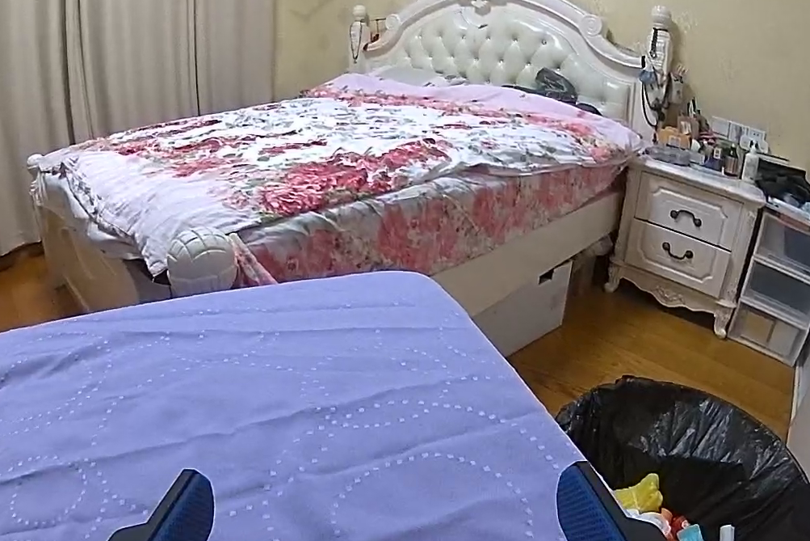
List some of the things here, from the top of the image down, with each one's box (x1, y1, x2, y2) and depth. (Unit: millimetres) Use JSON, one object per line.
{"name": "floral bedspread", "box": [36, 86, 642, 274], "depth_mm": 1023}
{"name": "white nightstand", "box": [606, 157, 765, 337], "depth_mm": 1538}
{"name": "floral bedspread", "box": [240, 165, 621, 285], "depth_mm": 949}
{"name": "white storage box", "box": [474, 261, 571, 356], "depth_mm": 1473}
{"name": "white storage box", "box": [728, 306, 807, 362], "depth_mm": 1423}
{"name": "yellow plastic wrapper", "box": [614, 473, 664, 514], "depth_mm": 409}

